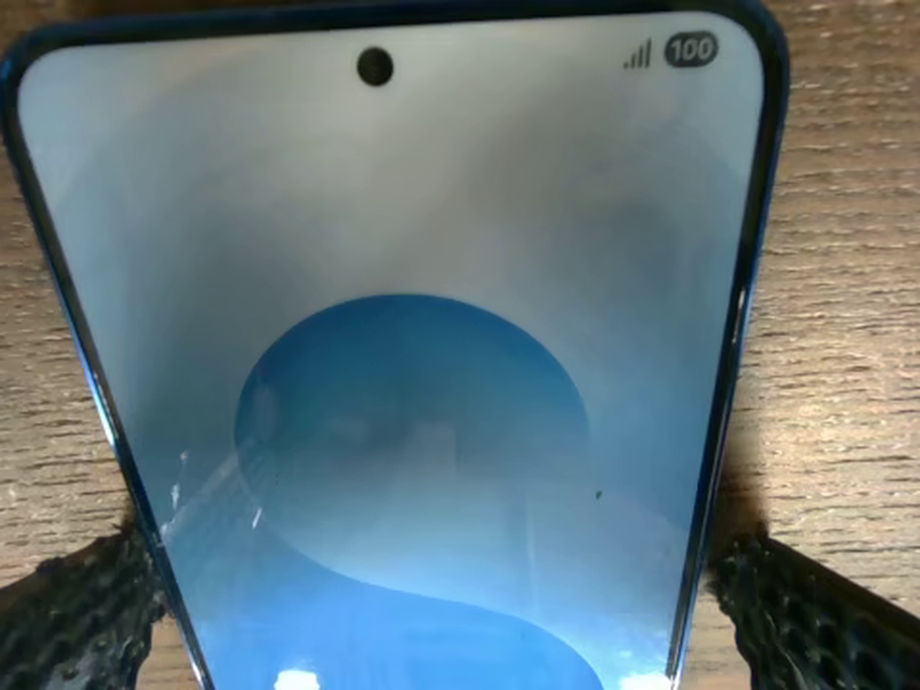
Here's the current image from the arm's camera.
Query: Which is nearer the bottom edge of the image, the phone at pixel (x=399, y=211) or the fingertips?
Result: The fingertips are closer to the bottom edge than the phone at pixel (x=399, y=211).
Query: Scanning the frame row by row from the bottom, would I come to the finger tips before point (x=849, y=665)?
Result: No.
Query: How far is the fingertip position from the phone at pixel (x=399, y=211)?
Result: Something like 5.8cm.
